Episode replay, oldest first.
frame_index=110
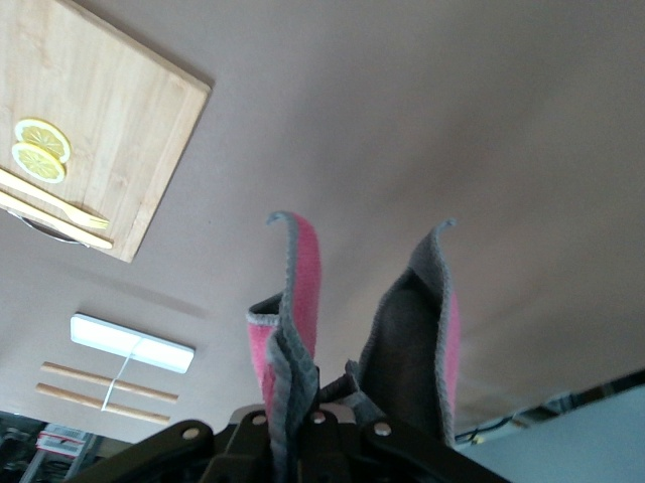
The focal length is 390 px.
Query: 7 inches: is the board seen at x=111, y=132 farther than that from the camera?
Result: Yes.
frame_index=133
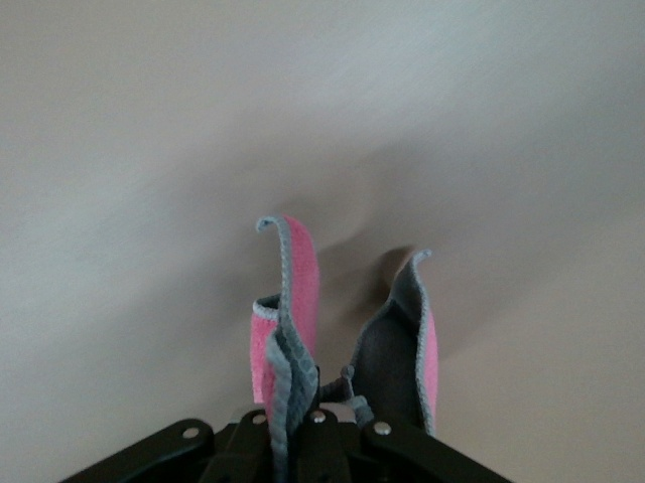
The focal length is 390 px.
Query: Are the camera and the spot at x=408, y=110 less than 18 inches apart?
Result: Yes.
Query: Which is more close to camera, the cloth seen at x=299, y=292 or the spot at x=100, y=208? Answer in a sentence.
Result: Comparing the cloth seen at x=299, y=292 with the spot at x=100, y=208, the nearer to the camera is the cloth seen at x=299, y=292.
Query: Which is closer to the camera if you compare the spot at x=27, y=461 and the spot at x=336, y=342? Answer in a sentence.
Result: Comparing the spot at x=27, y=461 with the spot at x=336, y=342, the nearer to the camera is the spot at x=336, y=342.
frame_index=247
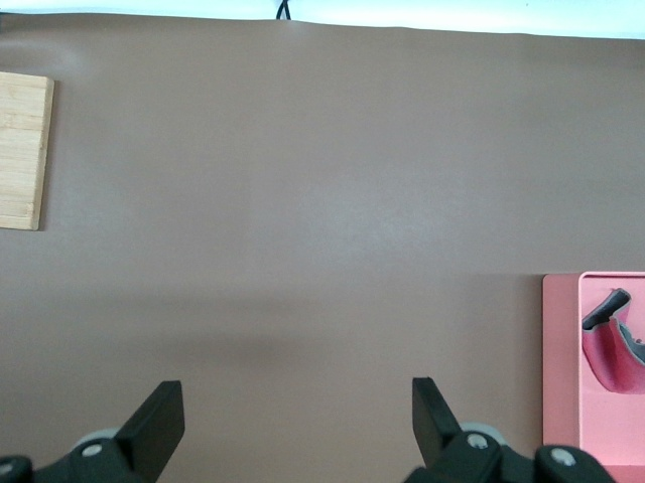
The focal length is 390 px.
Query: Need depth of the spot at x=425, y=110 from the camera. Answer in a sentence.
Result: The spot at x=425, y=110 has a depth from the camera of 24.6 inches.
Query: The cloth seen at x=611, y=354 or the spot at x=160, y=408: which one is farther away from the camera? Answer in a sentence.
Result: Ranking the cloth seen at x=611, y=354 and the spot at x=160, y=408 by depth, the farther comes out as the cloth seen at x=611, y=354.
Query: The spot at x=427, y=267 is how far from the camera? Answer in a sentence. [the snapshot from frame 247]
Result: The camera sees the spot at x=427, y=267 at a depth of 24.3 inches.
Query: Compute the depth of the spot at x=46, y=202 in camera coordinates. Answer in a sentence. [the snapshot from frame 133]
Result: The distance between the lens and the spot at x=46, y=202 is 9.7 inches.
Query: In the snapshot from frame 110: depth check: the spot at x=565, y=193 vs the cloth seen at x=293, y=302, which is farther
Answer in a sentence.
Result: Between the spot at x=565, y=193 and the cloth seen at x=293, y=302, the object deeper in the scene is the spot at x=565, y=193.
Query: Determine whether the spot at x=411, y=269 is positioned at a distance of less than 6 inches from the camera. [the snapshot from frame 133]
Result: No.
